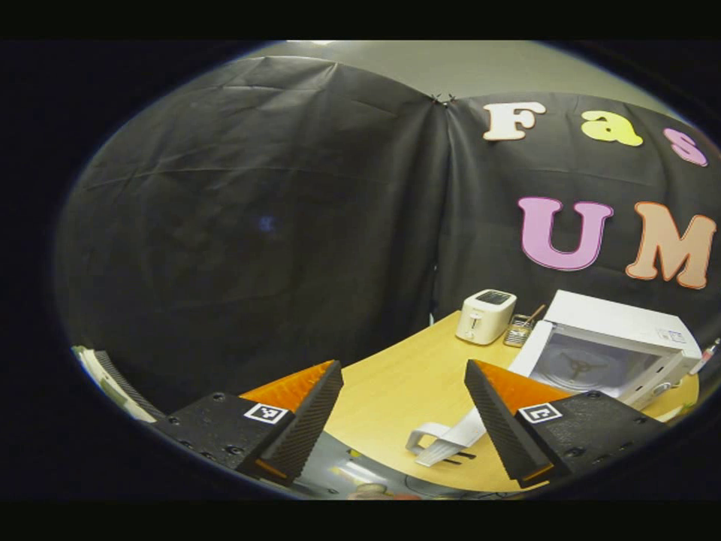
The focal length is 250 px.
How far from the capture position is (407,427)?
372 mm

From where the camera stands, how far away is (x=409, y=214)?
2.849 ft

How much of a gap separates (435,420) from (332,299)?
49.0 cm

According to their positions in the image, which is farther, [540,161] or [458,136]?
[458,136]

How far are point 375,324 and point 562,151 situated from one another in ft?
3.30

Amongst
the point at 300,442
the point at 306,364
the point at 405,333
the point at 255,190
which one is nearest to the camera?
the point at 300,442

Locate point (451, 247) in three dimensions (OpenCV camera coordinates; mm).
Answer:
(360, -106, 909)

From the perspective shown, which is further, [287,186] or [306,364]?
[306,364]

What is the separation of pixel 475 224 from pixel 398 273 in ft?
1.21

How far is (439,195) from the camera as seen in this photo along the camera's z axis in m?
0.87

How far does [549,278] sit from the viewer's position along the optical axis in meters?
0.63

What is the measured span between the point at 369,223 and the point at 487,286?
0.52m

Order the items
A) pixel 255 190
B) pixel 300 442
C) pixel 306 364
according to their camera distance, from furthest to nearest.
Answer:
pixel 306 364 > pixel 255 190 > pixel 300 442

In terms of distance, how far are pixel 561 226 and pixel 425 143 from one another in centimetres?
63.4

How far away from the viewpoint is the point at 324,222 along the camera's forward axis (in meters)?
0.68

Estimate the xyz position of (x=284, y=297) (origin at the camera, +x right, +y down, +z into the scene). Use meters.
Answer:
(-0.216, 0.085, 0.649)

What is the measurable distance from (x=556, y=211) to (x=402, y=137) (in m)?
0.62

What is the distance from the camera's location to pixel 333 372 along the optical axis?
128mm

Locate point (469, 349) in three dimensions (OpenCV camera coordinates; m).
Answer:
(0.335, 0.287, 0.660)

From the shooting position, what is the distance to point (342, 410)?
428mm

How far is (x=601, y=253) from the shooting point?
0.47 metres

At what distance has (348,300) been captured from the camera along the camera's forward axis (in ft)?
2.54

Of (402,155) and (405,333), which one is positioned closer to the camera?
(402,155)
